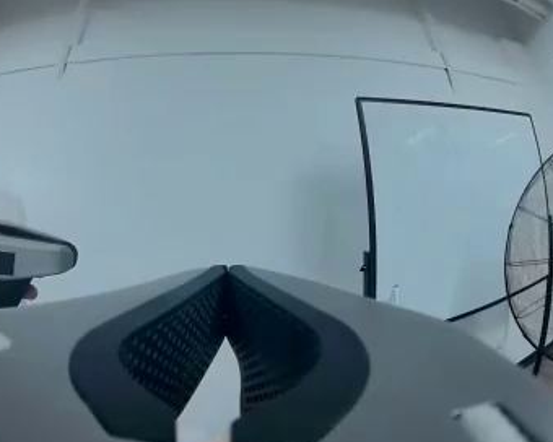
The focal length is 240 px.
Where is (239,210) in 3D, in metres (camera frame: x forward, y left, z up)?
(1.106, 0.163, 0.044)

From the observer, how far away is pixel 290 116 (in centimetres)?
113.8

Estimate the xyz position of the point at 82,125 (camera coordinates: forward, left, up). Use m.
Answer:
(0.982, 1.024, 0.450)

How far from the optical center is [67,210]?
0.981m

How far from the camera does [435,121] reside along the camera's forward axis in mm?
909

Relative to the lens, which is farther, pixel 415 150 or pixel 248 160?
pixel 248 160

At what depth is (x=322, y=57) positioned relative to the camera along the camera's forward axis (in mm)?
1171

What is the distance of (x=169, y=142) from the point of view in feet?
3.466

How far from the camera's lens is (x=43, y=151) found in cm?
94.6

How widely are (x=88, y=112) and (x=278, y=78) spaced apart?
1.061 metres

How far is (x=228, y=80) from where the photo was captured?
109.4cm

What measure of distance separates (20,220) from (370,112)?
5.850ft

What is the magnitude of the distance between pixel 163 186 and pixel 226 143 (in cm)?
36.1

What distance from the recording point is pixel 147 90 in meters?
1.033

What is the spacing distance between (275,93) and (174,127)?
1.782 ft

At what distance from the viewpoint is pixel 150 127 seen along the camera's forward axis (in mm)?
1040

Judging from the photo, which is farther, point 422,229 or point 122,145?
point 122,145

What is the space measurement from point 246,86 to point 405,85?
3.088 ft

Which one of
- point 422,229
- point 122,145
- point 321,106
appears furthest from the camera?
point 321,106

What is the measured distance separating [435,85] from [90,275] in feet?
7.147

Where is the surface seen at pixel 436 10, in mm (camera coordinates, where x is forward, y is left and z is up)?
(1327, -1347, 1498)

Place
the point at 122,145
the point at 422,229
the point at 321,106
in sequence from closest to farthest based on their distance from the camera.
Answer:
the point at 422,229 < the point at 122,145 < the point at 321,106
